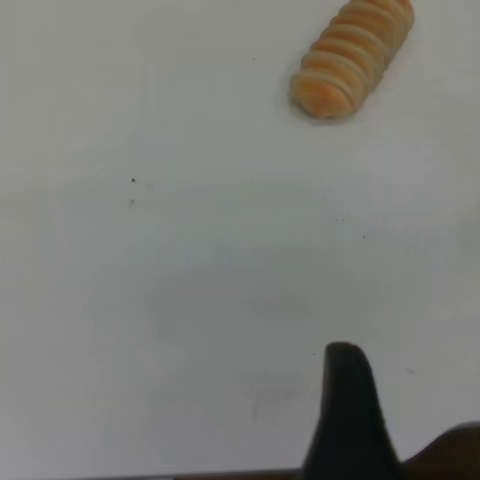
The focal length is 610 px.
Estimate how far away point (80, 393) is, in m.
0.42
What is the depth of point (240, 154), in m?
0.51
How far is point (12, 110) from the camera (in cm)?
53.7
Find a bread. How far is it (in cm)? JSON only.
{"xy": [352, 58], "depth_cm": 50.7}
